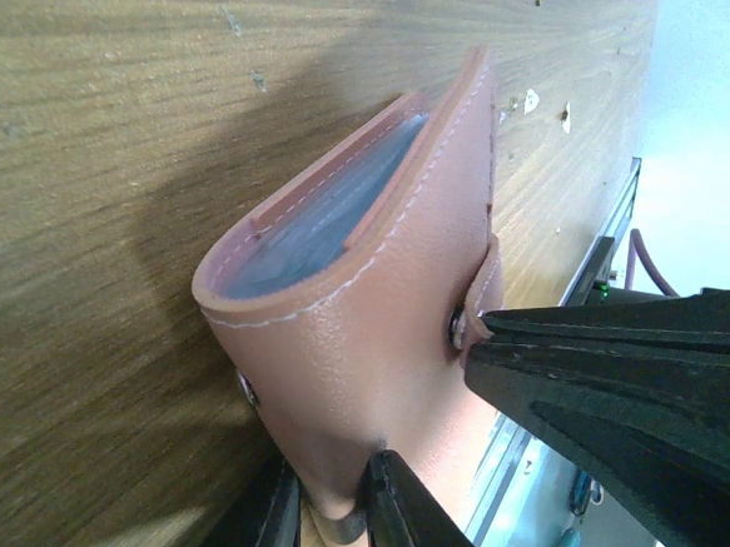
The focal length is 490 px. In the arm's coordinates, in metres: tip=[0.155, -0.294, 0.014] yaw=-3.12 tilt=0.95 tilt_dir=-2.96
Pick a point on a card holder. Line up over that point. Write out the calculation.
Card holder: pixel (344, 293)
Where the gripper would land: (331, 481)
Error right in the image ≈ -0.013 m (as if seen from straight overhead; perspective puts the point's pixel right of the landing spot)
Error up in the image ≈ 0.044 m
Image right, in the arm's axes = (cos(yaw), sin(yaw)) = (cos(-3.12), sin(-3.12)) = (-1.000, -0.022)
Image up, in the arm's axes = (-sin(yaw), cos(yaw)) = (0.022, -1.000)
Move = error right * image right + error up * image up = -0.013 * (-1.000, -0.022) + 0.044 * (0.022, -1.000) = (0.014, -0.044) m
Goal = tip + move = (0.155, -0.294) + (0.014, -0.044) = (0.169, -0.338) m
Length of the move = sqrt(0.014^2 + (-0.044)^2) = 0.046 m
Lined up before moving (within 0.02 m)? 0.046 >= 0.02, so no
